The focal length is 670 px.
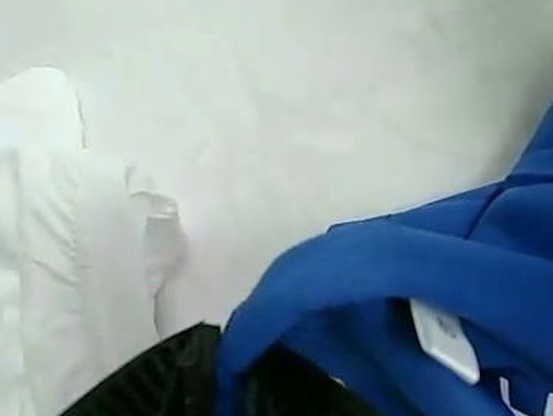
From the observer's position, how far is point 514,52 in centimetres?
21.7

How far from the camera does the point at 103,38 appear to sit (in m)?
0.297

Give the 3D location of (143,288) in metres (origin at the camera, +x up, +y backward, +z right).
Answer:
(-0.027, -0.221, -0.044)

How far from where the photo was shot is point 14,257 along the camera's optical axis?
24.7cm

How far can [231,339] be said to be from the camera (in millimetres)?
123

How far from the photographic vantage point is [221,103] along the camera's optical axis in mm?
265

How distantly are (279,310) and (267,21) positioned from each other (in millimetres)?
164

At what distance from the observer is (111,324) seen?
223mm

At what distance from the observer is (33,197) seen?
233 millimetres

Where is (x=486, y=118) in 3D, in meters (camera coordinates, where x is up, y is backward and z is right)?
(0.028, -0.218, 0.067)

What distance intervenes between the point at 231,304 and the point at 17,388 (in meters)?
0.085

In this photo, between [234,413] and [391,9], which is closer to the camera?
[234,413]

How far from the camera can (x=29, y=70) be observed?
293mm

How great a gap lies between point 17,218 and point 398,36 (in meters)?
0.147

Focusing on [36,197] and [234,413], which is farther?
[36,197]

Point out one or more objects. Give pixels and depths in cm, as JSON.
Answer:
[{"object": "rumpled white shirt", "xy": [6, 264], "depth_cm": 25.2}]

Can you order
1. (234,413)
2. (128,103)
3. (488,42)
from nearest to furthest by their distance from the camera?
(234,413), (488,42), (128,103)

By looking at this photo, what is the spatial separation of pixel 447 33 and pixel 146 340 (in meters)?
0.142
